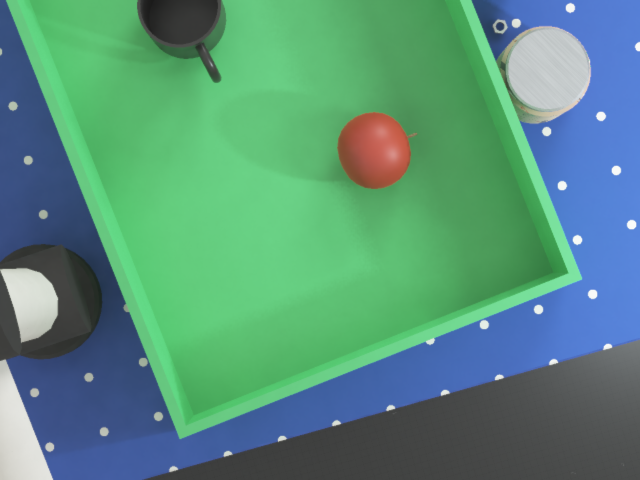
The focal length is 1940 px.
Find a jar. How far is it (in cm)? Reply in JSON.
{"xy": [544, 73], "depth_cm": 179.2}
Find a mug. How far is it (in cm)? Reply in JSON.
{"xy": [185, 28], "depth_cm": 190.5}
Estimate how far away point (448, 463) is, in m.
2.591
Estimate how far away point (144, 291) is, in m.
1.903
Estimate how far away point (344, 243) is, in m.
1.907
